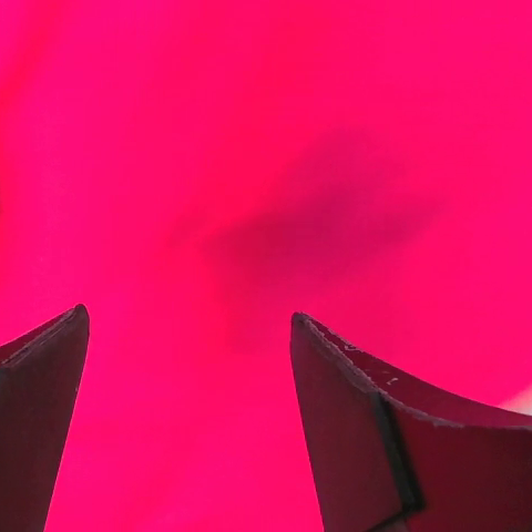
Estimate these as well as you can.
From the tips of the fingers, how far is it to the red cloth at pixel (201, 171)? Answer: Approximately 3.3 inches.
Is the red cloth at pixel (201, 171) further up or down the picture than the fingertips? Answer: Up.
